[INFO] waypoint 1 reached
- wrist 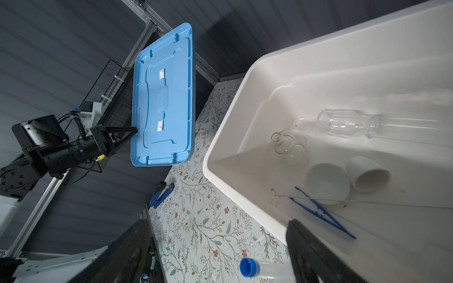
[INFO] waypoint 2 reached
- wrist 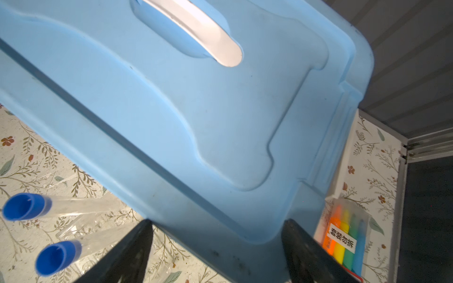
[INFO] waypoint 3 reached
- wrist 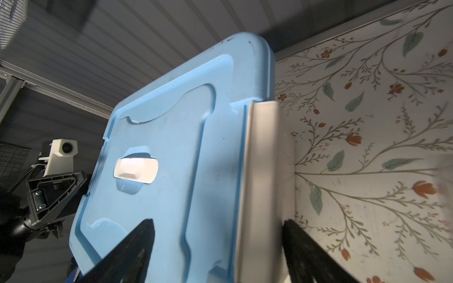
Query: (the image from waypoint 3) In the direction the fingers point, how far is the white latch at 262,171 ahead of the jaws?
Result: 0.012 metres.
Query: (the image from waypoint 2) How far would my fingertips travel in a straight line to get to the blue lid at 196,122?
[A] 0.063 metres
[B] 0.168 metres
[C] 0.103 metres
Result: [A] 0.063 metres
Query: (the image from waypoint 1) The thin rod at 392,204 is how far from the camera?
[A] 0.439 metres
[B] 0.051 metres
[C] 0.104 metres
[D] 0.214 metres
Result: [D] 0.214 metres
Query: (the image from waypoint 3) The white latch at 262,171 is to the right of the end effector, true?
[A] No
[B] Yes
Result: [B] Yes
